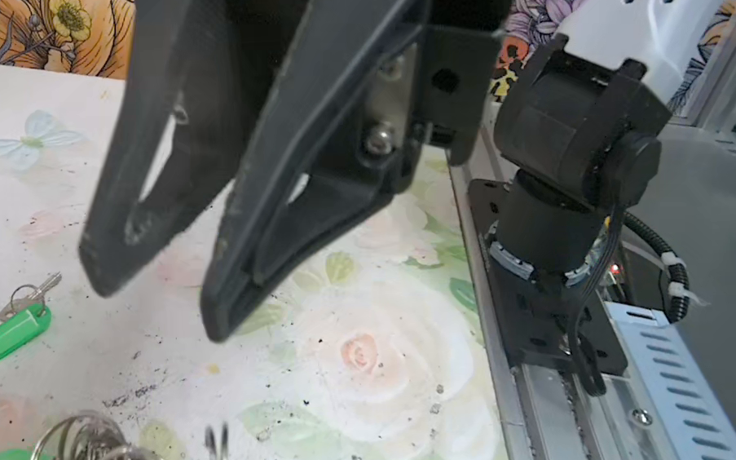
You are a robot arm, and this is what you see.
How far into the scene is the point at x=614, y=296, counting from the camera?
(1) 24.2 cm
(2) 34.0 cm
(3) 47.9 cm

(3)

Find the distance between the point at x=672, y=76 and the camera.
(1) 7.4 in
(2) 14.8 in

(2)

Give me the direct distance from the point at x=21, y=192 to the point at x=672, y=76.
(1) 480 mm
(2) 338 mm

(1)

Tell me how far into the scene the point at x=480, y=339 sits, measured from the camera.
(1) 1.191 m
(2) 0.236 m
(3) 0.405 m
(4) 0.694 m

(3)

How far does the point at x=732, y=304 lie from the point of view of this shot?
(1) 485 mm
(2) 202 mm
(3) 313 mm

(1)

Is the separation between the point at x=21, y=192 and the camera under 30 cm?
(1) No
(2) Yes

(1)

